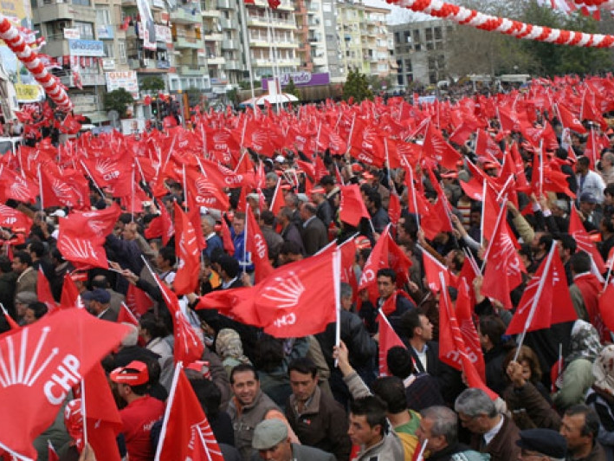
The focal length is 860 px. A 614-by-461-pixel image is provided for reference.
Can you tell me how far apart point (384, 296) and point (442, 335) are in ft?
4.43

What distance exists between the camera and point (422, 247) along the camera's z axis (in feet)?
27.6

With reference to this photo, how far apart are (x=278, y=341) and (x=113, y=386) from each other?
3.69 feet

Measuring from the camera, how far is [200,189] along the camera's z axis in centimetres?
1119

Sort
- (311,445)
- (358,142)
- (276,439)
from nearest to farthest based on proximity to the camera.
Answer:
(276,439)
(311,445)
(358,142)

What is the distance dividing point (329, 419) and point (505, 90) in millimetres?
48334

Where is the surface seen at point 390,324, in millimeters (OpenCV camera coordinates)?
(578, 653, 5971)

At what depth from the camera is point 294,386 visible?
17.1 feet

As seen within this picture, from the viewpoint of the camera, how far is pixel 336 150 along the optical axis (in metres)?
17.4

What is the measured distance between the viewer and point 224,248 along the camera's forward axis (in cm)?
953

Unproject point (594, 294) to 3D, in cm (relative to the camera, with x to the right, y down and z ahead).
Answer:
(226, 50, 677)

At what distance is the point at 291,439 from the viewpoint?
4.73 m

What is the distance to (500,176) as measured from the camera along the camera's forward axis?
11.0 metres

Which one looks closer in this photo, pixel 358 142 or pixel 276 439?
pixel 276 439

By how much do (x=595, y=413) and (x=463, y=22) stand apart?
12.7m

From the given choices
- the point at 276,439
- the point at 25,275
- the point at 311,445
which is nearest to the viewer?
the point at 276,439

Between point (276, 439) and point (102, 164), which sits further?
point (102, 164)

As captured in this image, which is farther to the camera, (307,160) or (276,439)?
(307,160)

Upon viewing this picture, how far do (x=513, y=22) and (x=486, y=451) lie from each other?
1533 centimetres

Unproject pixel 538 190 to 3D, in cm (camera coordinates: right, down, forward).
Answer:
(281, -49, 1047)

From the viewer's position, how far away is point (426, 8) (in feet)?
46.9

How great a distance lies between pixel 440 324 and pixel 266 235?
3942 millimetres

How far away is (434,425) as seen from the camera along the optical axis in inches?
177
